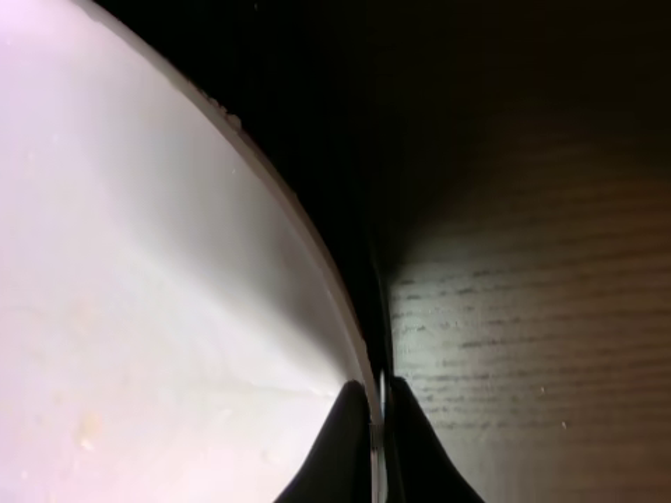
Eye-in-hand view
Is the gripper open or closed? Closed or nearly closed
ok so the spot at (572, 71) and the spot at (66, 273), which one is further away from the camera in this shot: spot at (66, 273)
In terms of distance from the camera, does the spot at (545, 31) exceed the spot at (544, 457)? No
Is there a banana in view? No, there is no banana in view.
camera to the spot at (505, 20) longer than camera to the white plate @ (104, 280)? No
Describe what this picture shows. The dark tips of a gripper are at the rim of a large, pale, rounded dish, with a dark wood-grain surface beside it.
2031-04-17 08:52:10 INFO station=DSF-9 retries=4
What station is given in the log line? The station is DSF-9.
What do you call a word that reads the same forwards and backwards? A palindrome
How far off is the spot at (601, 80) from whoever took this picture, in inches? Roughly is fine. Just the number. 4
